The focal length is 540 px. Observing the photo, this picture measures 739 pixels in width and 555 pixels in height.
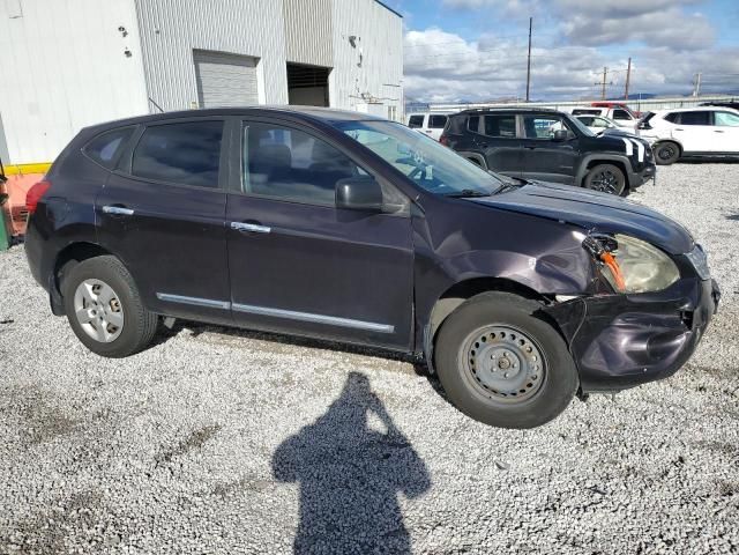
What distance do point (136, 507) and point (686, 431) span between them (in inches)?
117

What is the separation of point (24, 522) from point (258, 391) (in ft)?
4.81

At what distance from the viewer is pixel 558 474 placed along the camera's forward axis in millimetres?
2752

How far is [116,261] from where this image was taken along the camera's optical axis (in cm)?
396

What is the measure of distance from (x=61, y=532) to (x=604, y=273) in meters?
2.87

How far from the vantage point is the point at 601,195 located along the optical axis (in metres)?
3.82

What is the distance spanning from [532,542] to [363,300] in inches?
61.7

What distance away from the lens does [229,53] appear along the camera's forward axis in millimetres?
16594

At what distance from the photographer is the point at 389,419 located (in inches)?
130

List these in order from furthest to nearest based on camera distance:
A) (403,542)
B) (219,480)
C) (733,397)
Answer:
(733,397), (219,480), (403,542)

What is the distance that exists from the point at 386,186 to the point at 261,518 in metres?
1.87

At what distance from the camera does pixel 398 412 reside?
335cm

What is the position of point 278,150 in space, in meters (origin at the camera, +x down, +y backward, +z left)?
(-0.82, -3.52, 0.59)

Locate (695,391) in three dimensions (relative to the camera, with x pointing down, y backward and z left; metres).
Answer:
(0.74, -3.53, -2.12)

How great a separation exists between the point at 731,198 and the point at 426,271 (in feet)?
34.8

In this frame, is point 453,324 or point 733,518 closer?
point 733,518

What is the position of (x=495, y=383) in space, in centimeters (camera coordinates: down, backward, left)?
(61, -312, -73)

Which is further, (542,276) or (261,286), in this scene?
(261,286)

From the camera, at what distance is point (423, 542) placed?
7.64 feet

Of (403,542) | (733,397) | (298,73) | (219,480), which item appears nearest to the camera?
(403,542)

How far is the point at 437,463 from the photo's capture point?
2859 millimetres

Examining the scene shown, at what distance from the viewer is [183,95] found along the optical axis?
14555 millimetres

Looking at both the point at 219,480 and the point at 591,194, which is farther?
the point at 591,194
